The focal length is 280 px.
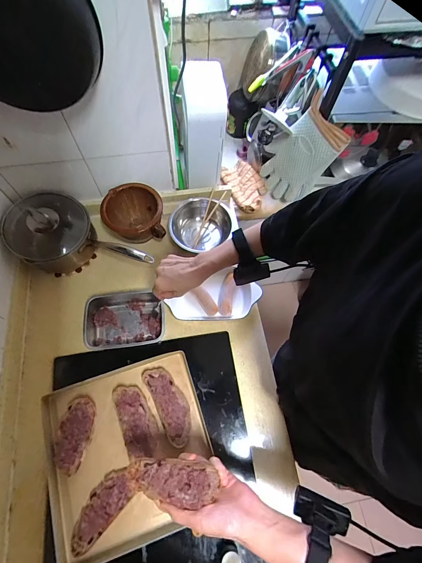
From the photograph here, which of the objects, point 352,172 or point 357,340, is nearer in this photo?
point 357,340

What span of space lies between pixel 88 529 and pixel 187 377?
0.28 metres

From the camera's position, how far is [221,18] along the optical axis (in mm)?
784

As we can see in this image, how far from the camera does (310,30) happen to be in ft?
2.31

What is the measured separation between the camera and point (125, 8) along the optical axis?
40.4cm

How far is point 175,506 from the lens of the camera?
14.53 inches

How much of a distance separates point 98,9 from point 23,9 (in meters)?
0.10

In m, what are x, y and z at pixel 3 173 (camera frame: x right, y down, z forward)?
(-0.471, -0.245, 0.641)

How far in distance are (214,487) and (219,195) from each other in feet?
2.24

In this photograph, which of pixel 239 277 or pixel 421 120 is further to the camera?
pixel 421 120

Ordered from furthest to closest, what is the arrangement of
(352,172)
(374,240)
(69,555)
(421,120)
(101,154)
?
(352,172) > (421,120) > (101,154) > (69,555) > (374,240)

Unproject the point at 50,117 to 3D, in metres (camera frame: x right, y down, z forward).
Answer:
(-0.312, -0.320, 0.548)

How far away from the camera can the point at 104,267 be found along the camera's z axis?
757 millimetres

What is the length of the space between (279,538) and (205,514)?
9.4 cm

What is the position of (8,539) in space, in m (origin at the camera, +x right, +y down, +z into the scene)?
(-0.377, 0.480, 0.523)

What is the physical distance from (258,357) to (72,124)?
0.65 meters

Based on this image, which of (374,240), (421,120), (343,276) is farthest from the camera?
(421,120)

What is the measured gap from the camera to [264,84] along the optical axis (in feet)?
2.56

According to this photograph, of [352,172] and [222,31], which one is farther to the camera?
[352,172]

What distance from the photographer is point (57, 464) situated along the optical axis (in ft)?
1.60

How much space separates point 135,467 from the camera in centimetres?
40.4

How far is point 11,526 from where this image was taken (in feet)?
1.75

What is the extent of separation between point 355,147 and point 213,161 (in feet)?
1.34
